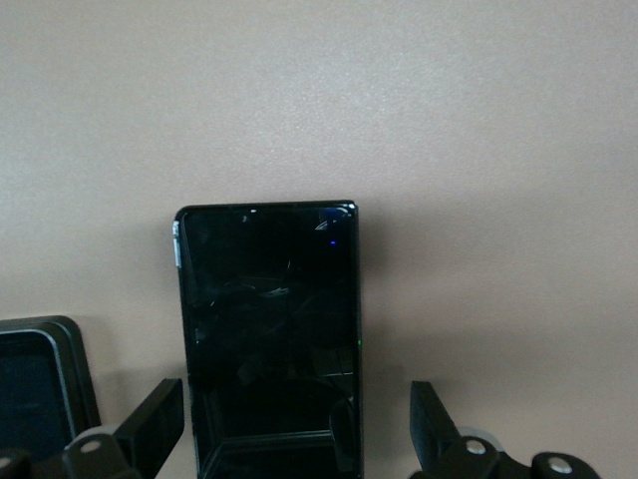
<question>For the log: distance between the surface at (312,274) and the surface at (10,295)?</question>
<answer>13.5 cm</answer>
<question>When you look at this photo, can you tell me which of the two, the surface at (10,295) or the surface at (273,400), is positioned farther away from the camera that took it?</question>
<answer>the surface at (10,295)</answer>
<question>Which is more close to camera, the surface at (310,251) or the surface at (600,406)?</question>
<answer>the surface at (310,251)</answer>
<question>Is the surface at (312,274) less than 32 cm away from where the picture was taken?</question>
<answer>yes</answer>
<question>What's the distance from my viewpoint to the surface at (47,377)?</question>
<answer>15.6 cm</answer>
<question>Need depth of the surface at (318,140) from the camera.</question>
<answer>15.0 cm</answer>
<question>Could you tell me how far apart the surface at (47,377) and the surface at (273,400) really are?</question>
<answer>9.5 cm</answer>
